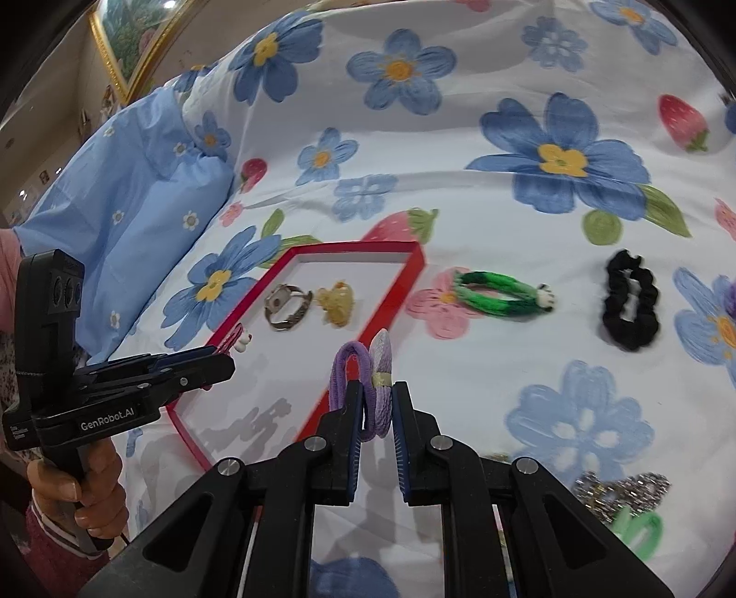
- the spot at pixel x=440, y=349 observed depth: 22 cm
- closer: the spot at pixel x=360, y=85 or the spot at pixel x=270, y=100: The spot at pixel x=360, y=85
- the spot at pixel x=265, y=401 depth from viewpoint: 25 cm
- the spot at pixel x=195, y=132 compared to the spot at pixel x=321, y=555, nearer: The spot at pixel x=321, y=555
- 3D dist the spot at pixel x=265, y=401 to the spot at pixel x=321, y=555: 15 cm
